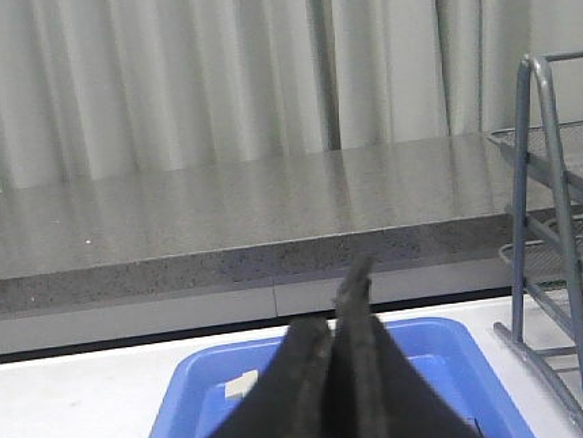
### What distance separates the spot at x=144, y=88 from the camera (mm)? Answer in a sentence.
The camera is separated from the spot at x=144, y=88 by 1201 millimetres.

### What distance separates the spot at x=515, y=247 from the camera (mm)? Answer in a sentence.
The camera is separated from the spot at x=515, y=247 by 550 millimetres.

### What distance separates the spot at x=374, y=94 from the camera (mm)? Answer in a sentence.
The camera is separated from the spot at x=374, y=94 by 1210 millimetres.

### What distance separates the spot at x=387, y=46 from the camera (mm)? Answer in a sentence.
The camera is separated from the spot at x=387, y=46 by 1159 millimetres.

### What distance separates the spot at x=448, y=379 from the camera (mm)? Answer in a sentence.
The camera is separated from the spot at x=448, y=379 by 563 millimetres.

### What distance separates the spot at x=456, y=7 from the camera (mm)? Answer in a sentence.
The camera is separated from the spot at x=456, y=7 by 1150 millimetres.

